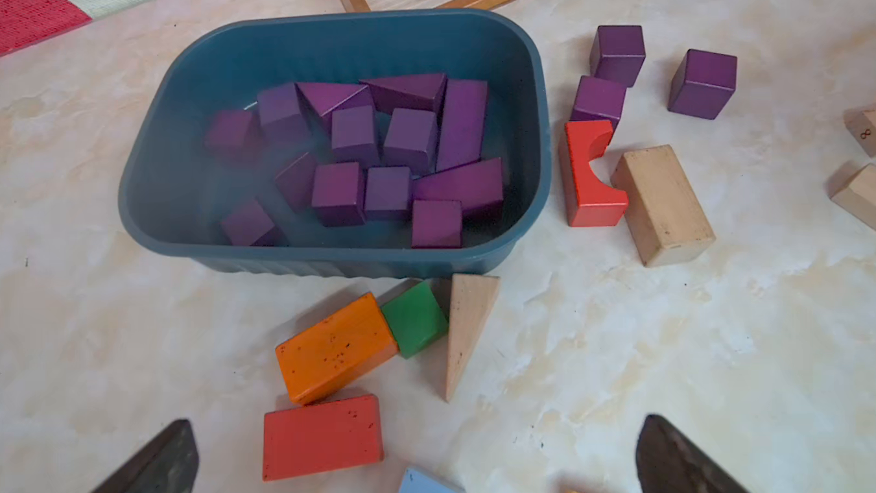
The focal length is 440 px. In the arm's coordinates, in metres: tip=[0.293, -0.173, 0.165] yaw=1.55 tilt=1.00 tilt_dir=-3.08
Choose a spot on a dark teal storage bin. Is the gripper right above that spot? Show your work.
Dark teal storage bin: at (183, 189)
Where the gripper would land: (448, 449)
Gap right in the image: about -0.171 m
Gap up in the image: about 0.143 m
Image right, in the arm's axes = (cos(yaw), sin(yaw)) = (cos(1.55), sin(1.55)) = (0.021, 1.000)
Image up, in the arm's axes = (-sin(yaw), cos(yaw)) = (-1.000, 0.021)
Move = gap right * image right + gap up * image up = -0.171 * (0.021, 1.000) + 0.143 * (-1.000, 0.021) = (-0.147, -0.168) m
New position = tip + move = (0.293, -0.173) + (-0.147, -0.168) = (0.146, -0.341) m
Distance to move = sqrt((-0.147)^2 + (-0.168)^2) = 0.223 m
Lined up (within 0.02 m)? 0.223 >= 0.02, so no
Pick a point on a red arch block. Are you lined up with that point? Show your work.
Red arch block: at (594, 202)
Where the gripper would land: (448, 449)
Gap right in the image: about 0.091 m
Gap up in the image: about 0.116 m
Image right, in the arm's axes = (cos(yaw), sin(yaw)) = (cos(1.55), sin(1.55)) = (0.021, 1.000)
Image up, in the arm's axes = (-sin(yaw), cos(yaw)) = (-1.000, 0.021)
Move = gap right * image right + gap up * image up = 0.091 * (0.021, 1.000) + 0.116 * (-1.000, 0.021) = (-0.114, 0.093) m
New position = tip + move = (0.293, -0.173) + (-0.114, 0.093) = (0.179, -0.080) m
Distance to move = sqrt((-0.114)^2 + 0.093^2) = 0.147 m
Lined up (within 0.02 m)? 0.147 >= 0.02, so no
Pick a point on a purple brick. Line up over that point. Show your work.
Purple brick: at (701, 86)
Where the gripper would land: (448, 449)
Gap right in the image: about 0.172 m
Gap up in the image: about 0.190 m
Image right, in the arm's axes = (cos(yaw), sin(yaw)) = (cos(1.55), sin(1.55)) = (0.021, 1.000)
Image up, in the arm's axes = (-sin(yaw), cos(yaw)) = (-1.000, 0.021)
Move = gap right * image right + gap up * image up = 0.172 * (0.021, 1.000) + 0.190 * (-1.000, 0.021) = (-0.186, 0.176) m
New position = tip + move = (0.293, -0.173) + (-0.186, 0.176) = (0.107, 0.003) m
Distance to move = sqrt((-0.186)^2 + 0.176^2) = 0.256 m
Lined up already (within 0.02 m)? 0.256 >= 0.02, so no
